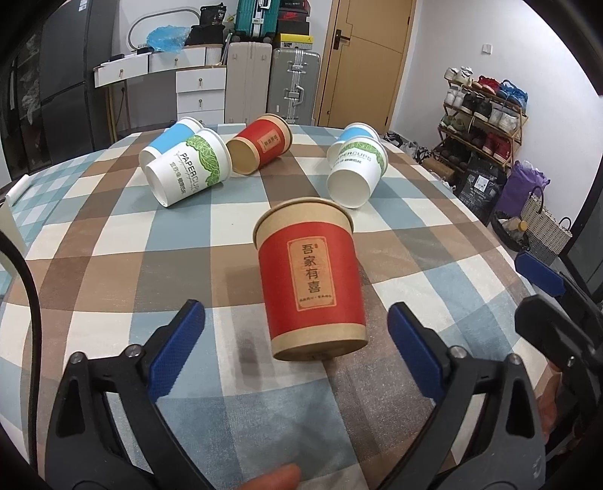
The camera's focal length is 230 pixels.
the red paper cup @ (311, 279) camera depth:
11.5 cm.
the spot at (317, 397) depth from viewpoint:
11.9 cm.
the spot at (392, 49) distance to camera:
184.0 cm.
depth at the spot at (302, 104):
155.0 cm.
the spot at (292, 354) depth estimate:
11.0 cm.
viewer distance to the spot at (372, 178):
25.0 cm.
